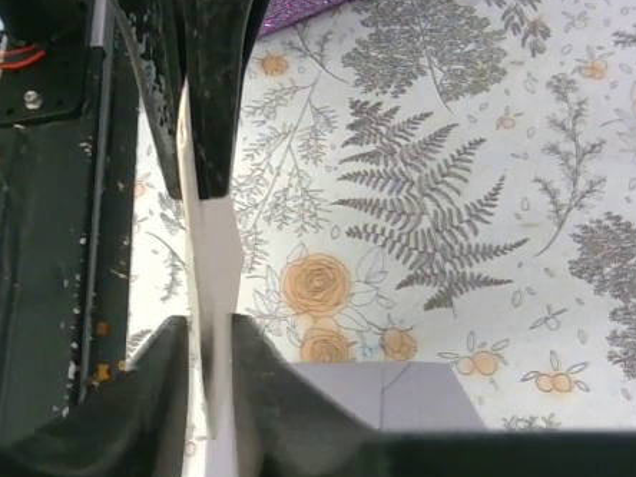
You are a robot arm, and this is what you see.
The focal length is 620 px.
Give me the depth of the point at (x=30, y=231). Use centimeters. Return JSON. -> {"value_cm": 39.3}
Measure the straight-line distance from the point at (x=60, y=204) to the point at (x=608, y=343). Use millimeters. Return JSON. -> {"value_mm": 335}
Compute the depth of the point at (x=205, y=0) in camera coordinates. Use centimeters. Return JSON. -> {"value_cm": 10.1}
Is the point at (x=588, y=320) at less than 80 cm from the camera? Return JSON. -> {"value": true}
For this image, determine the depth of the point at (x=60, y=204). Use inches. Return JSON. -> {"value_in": 15.8}
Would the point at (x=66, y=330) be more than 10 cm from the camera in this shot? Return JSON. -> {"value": true}
